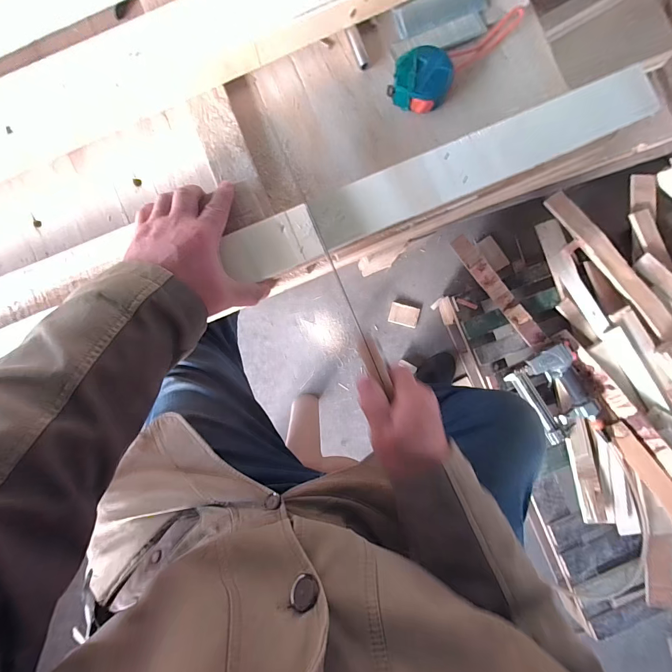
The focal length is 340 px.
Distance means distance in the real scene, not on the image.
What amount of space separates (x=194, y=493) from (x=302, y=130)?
0.461 m

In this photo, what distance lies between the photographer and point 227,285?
34.4 cm

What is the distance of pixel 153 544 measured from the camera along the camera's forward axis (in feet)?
1.273

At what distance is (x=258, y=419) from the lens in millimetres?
571

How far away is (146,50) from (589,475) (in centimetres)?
116.3

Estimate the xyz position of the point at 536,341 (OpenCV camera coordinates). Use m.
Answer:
(0.515, 0.014, 0.883)

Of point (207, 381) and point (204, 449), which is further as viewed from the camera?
point (207, 381)

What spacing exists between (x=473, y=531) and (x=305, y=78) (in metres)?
0.535

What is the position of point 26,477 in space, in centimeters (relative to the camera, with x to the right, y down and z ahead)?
(-20.2, 9.3, 22.4)

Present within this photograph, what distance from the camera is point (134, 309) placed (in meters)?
0.287

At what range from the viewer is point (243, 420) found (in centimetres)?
55.3

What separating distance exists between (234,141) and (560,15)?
2.567 ft

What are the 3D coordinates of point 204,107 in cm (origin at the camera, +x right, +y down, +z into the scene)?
(-15.7, -27.3, 41.1)

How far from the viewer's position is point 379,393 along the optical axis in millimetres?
333

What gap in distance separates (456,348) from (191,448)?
0.790 metres

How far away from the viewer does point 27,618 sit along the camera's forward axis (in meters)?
0.206

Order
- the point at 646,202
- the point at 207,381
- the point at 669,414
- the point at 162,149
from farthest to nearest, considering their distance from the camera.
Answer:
the point at 646,202
the point at 669,414
the point at 207,381
the point at 162,149

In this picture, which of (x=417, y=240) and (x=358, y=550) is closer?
(x=358, y=550)

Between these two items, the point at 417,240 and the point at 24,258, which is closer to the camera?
the point at 24,258

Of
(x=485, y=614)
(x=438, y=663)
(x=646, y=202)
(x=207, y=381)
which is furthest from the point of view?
(x=646, y=202)

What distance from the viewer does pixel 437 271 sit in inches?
40.83

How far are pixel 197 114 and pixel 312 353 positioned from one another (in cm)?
69.5

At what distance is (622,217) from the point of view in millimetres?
946
